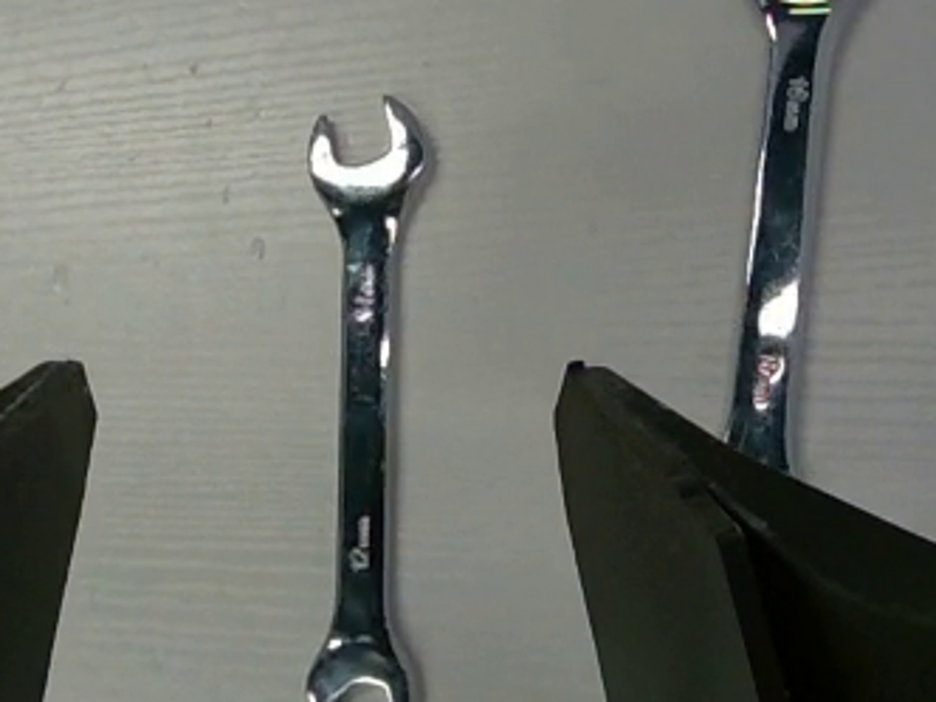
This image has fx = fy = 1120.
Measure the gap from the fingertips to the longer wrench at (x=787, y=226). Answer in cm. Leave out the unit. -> 14.4
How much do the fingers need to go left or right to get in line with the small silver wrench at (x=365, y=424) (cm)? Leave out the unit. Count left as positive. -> -1.1
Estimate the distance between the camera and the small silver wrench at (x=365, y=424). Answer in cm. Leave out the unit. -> 25.7
